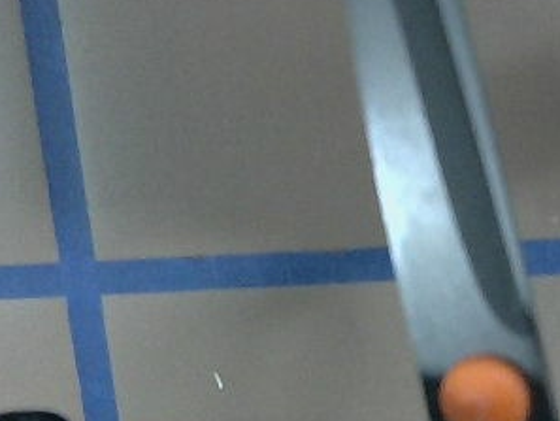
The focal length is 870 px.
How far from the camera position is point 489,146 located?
4.54 inches

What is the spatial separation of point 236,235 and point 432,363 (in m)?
0.118

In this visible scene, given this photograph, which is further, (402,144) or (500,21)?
(500,21)

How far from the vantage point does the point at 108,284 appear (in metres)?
0.239

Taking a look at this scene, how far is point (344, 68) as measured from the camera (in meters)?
0.218

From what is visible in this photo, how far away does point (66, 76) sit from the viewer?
0.746 feet

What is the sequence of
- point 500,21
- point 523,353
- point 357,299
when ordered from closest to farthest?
1. point 523,353
2. point 500,21
3. point 357,299

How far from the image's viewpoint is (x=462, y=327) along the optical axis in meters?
0.116

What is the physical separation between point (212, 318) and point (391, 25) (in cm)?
13.7

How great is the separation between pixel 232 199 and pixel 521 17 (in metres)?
0.087

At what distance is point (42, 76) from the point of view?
228mm

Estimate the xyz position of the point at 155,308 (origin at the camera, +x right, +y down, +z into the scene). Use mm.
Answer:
(-33, 26, 239)

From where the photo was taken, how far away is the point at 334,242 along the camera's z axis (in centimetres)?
22.8

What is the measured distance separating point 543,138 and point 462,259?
0.365 feet

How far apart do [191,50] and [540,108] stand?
0.089 metres

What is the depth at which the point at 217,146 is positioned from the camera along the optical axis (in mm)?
227

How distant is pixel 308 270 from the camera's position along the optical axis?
23.1 centimetres

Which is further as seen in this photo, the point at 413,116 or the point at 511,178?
the point at 511,178

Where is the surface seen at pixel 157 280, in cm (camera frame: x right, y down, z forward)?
(-3.2, 1.8, 23.7)

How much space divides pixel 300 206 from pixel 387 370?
50 millimetres

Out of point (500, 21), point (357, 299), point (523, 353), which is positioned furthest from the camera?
point (357, 299)

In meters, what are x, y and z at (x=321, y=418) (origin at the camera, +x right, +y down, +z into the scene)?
(0.011, 0.056, 0.240)

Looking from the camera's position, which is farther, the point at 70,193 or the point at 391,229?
the point at 70,193
